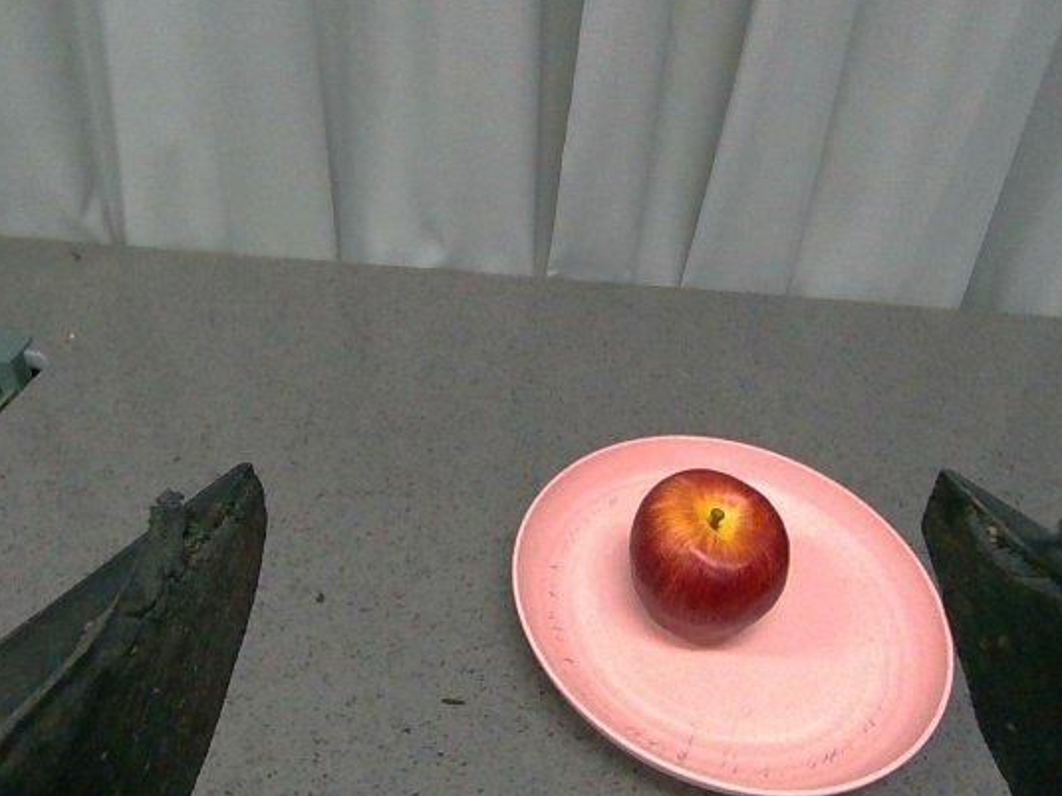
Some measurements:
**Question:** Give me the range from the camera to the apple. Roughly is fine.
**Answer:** 39cm

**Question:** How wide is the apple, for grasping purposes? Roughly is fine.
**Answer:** 8cm

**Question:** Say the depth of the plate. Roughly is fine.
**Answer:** 39cm

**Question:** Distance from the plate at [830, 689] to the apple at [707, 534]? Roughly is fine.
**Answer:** 10cm

